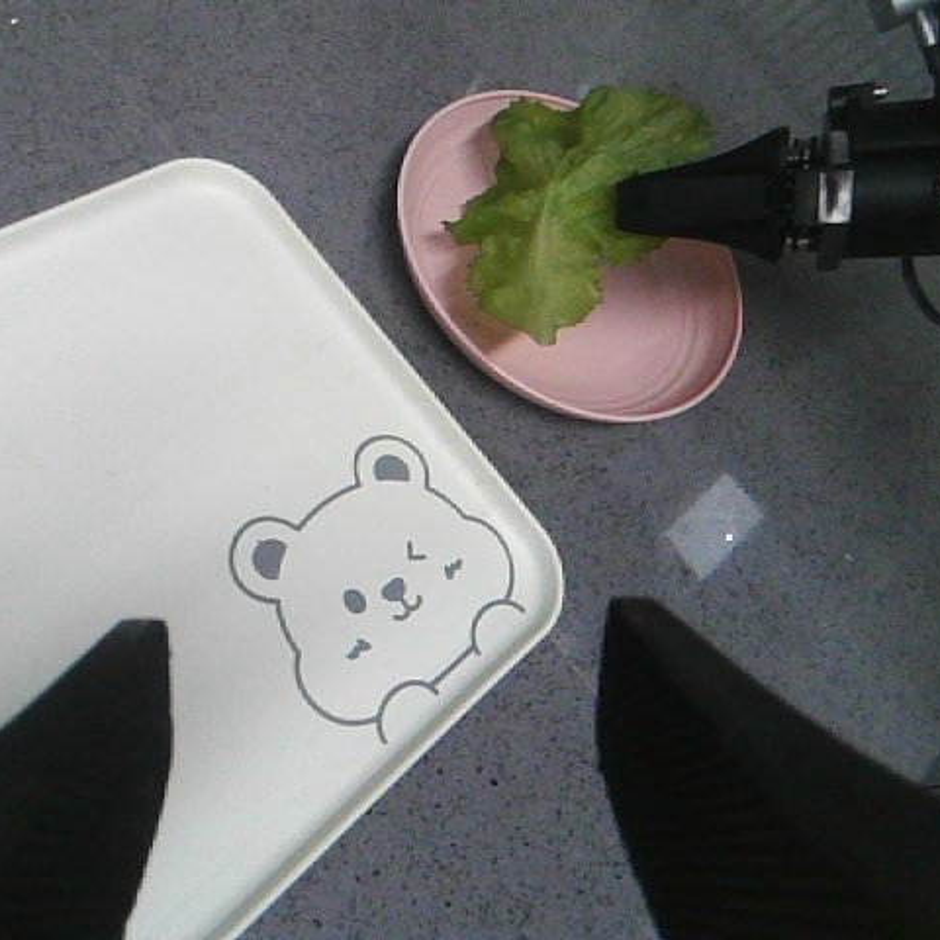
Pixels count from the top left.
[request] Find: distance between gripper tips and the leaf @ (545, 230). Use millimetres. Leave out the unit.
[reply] 368
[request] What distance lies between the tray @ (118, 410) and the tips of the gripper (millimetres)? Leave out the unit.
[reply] 292
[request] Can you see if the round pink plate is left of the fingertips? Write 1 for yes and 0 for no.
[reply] 0
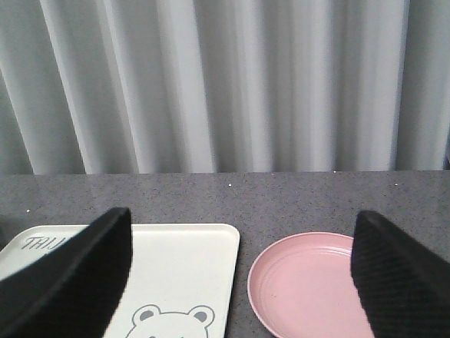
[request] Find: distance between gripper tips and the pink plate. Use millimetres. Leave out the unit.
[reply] 421
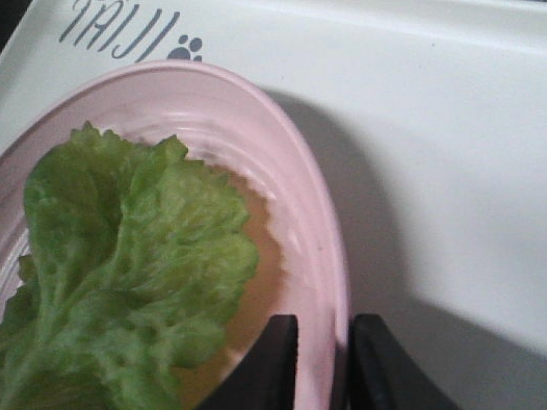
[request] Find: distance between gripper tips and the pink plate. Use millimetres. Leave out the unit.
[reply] 98
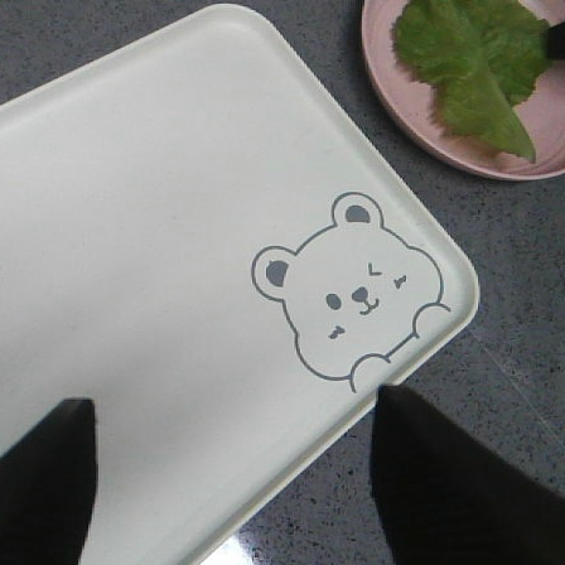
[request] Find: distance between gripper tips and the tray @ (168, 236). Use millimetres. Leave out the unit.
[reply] 259
